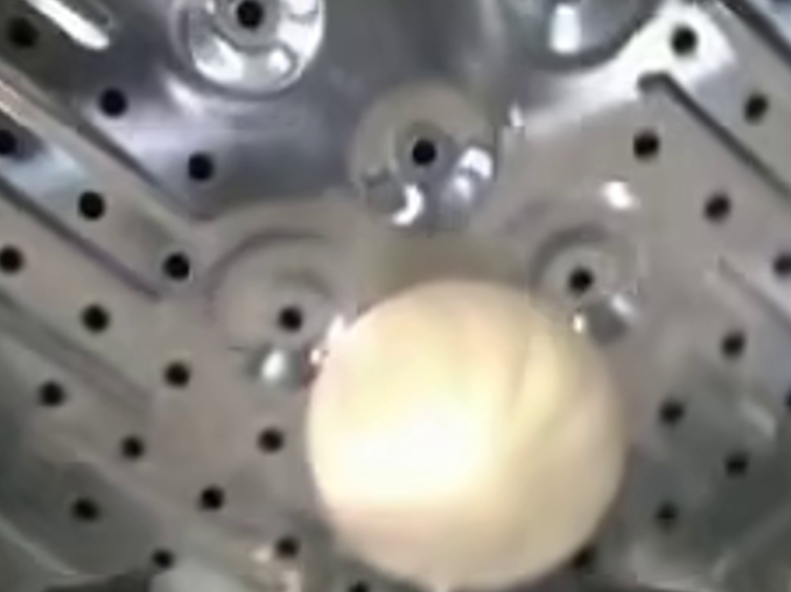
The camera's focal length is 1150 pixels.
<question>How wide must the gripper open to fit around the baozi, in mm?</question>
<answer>73</answer>
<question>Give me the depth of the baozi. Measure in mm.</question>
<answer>249</answer>
